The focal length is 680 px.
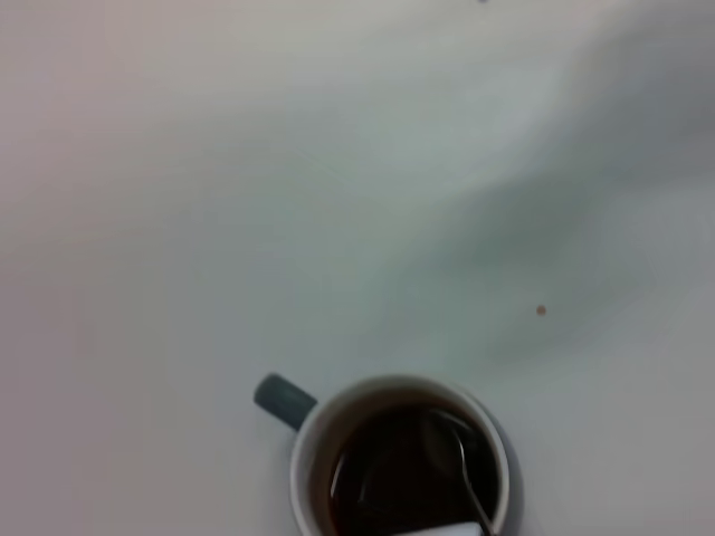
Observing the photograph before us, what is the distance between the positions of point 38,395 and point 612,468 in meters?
0.300

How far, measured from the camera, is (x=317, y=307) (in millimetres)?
366

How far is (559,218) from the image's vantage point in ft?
1.168

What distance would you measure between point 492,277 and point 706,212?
0.108m

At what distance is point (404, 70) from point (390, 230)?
107mm

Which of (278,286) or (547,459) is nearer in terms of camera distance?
(547,459)

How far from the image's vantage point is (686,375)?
0.313 m

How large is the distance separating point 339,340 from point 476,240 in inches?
3.54

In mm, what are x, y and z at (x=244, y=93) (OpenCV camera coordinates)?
(-67, -113, 432)

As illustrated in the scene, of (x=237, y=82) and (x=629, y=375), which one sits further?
(x=237, y=82)

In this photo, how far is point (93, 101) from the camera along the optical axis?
45.3 centimetres

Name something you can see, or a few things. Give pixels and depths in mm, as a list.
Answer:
- cup [397, 462]: 296 mm

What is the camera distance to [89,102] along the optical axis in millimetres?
454

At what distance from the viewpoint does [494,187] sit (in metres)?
0.372

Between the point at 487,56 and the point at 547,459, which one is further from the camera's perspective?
the point at 487,56

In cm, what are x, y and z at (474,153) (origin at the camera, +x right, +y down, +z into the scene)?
(7.0, -6.6, 38.3)

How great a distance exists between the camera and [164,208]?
0.411m

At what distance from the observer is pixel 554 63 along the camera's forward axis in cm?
39.4
